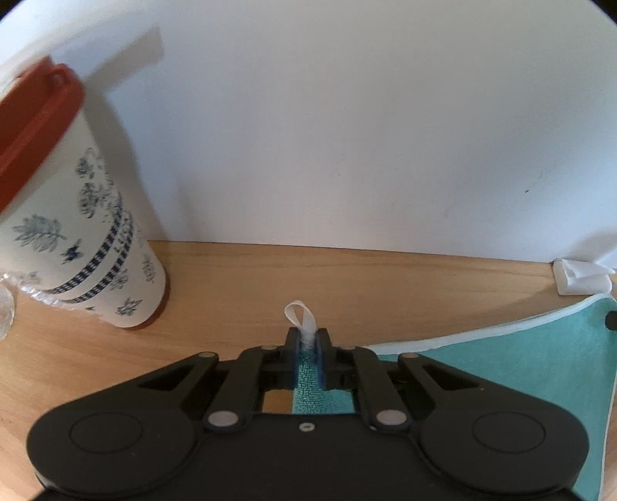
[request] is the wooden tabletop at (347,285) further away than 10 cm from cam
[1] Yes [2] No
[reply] 1
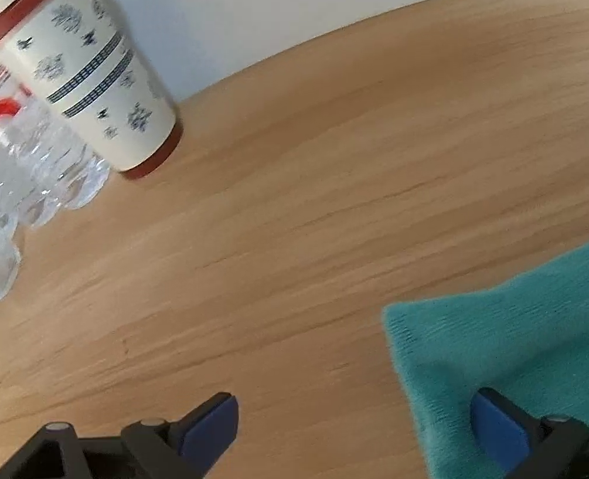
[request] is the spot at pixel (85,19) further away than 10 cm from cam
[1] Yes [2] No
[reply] 1
